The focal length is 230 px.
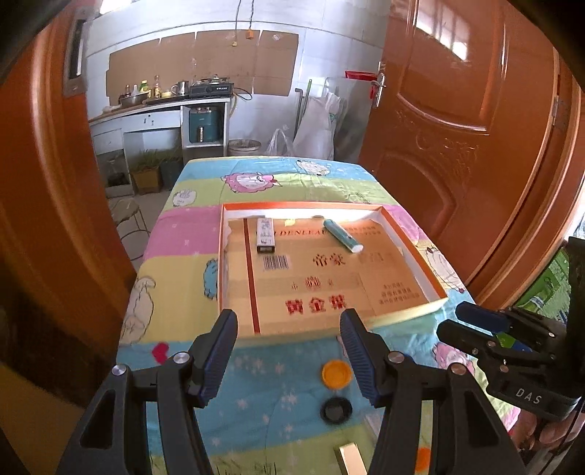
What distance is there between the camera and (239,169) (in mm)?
528

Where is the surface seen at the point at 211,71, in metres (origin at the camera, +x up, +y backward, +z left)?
(1.582, -1.356, 0.682)

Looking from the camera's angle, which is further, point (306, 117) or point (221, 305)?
point (306, 117)

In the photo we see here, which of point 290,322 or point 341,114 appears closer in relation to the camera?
point 290,322

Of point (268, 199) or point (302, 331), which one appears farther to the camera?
point (268, 199)

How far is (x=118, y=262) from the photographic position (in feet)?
0.711

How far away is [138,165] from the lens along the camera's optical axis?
1.485 m

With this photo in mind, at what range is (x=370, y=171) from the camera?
1004 mm

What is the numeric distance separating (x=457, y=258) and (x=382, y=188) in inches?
13.44

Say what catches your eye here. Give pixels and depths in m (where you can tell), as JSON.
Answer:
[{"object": "shallow box", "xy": [303, 212], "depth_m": 0.384}, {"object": "high window", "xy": [117, 5]}, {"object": "orange door", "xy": [449, 33]}]

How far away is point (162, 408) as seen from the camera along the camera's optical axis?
48 mm

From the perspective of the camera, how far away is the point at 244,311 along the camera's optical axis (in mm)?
246

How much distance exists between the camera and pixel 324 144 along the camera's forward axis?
4.461 feet

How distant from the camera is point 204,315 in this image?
0.775 ft

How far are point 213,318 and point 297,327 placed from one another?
0.313 feet

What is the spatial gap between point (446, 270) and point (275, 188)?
1.278 feet

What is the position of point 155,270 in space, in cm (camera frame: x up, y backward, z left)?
(-2.1, -26.6, 18.3)

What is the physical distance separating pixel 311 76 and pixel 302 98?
0.834 feet
